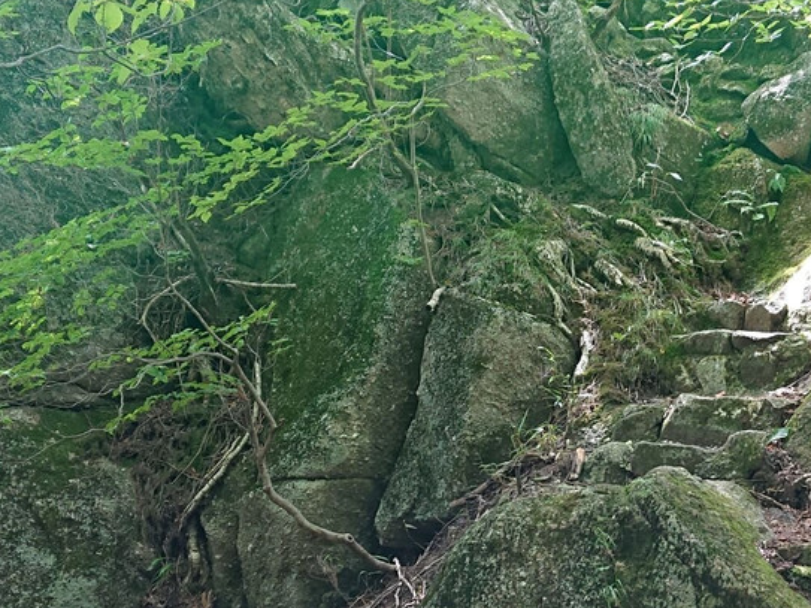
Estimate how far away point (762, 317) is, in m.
6.898
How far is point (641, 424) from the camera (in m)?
6.051
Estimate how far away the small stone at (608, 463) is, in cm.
564.8
